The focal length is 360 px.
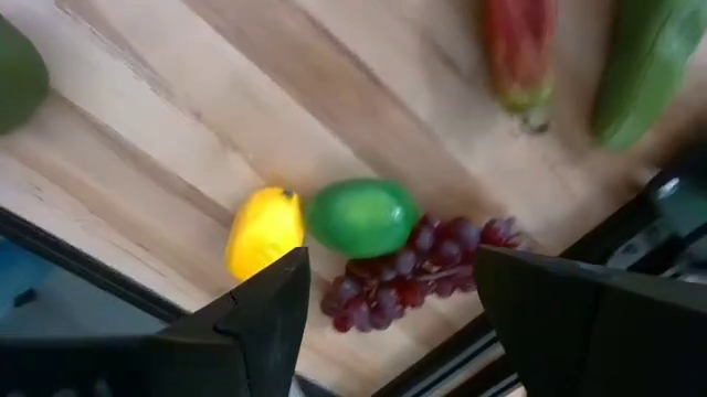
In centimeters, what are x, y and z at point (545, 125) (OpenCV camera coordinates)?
(11.9, -4.8, 23.0)

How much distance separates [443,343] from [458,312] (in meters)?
0.037

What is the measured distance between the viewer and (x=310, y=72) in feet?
0.681

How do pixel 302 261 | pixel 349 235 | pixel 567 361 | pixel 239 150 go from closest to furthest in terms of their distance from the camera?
pixel 567 361, pixel 302 261, pixel 349 235, pixel 239 150

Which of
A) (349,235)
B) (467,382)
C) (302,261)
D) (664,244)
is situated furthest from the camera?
(467,382)

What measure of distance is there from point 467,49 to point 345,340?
9.44 inches

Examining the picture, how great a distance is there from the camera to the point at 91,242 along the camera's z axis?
0.807ft

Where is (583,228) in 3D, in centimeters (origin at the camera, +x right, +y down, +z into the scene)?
(16.7, 2.2, 26.7)

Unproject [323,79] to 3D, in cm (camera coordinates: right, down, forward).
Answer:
(-2.3, -7.0, 21.0)

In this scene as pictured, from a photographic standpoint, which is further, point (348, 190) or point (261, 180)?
point (261, 180)

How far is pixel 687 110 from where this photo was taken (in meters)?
0.232

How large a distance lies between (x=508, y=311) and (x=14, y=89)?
0.805 feet

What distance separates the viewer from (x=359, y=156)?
232 millimetres

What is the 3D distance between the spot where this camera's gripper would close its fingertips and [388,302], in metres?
0.141

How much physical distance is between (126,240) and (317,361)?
0.179m

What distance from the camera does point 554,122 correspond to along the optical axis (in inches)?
9.06

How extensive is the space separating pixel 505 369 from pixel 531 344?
0.933 ft

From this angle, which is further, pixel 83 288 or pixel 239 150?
pixel 83 288

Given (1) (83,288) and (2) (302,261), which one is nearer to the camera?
(2) (302,261)

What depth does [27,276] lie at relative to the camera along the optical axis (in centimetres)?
25.3

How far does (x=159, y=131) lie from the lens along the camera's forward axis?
0.216 m

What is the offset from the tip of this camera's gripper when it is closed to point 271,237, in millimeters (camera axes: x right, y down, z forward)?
(-63, 4, 97)

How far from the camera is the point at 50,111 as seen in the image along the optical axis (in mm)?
207

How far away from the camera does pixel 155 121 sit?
0.214 metres

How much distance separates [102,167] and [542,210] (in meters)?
0.298

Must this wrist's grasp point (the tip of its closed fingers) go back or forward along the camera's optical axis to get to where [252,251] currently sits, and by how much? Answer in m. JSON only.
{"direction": "forward", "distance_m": 0.098}

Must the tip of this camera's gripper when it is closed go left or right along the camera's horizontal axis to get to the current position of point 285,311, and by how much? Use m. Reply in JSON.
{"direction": "left", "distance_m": 0.027}
